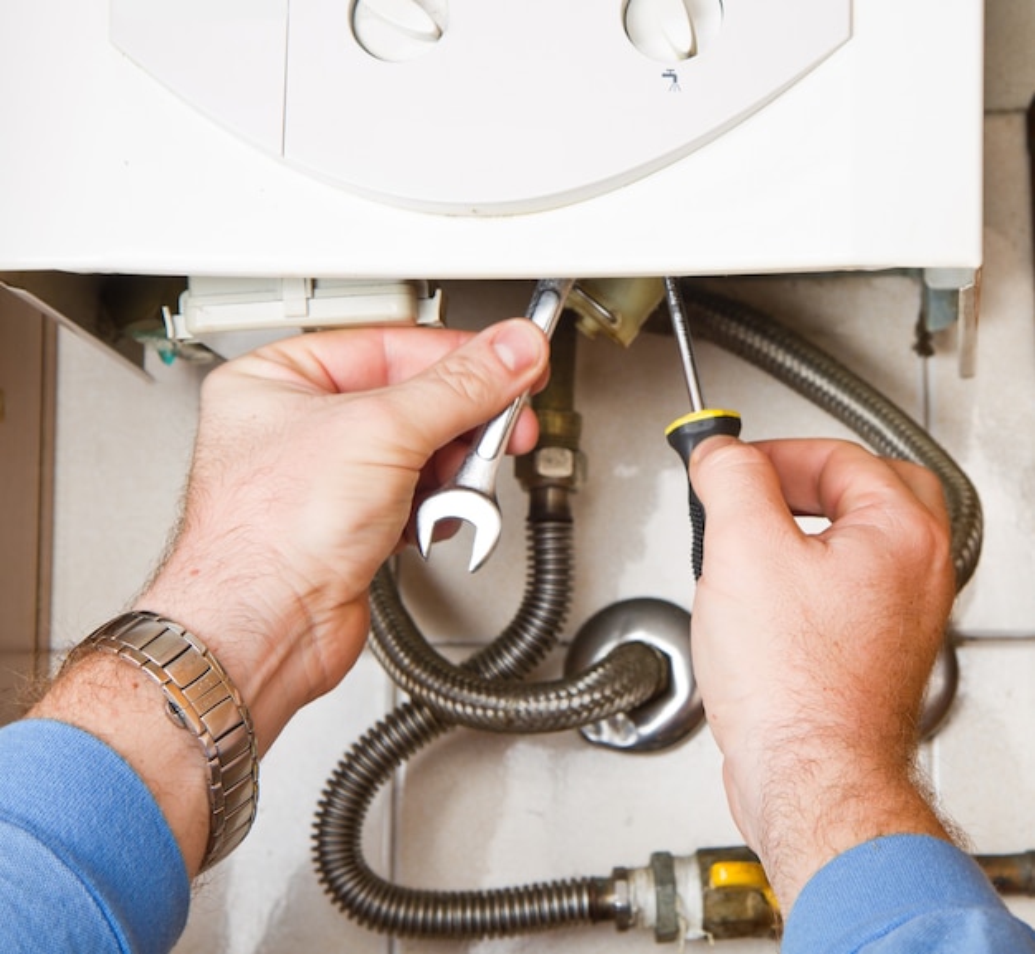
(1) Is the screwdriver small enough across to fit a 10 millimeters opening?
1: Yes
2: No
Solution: 2: No
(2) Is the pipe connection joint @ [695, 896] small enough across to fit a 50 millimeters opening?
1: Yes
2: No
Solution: 1: Yes
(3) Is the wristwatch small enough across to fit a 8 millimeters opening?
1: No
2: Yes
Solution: 1: No
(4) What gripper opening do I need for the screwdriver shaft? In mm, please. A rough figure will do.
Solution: 4 millimeters
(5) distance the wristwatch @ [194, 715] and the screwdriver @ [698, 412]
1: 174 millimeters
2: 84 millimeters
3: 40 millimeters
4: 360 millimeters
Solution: 1: 174 millimeters
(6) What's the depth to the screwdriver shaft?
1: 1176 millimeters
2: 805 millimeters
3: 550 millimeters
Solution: 3: 550 millimeters
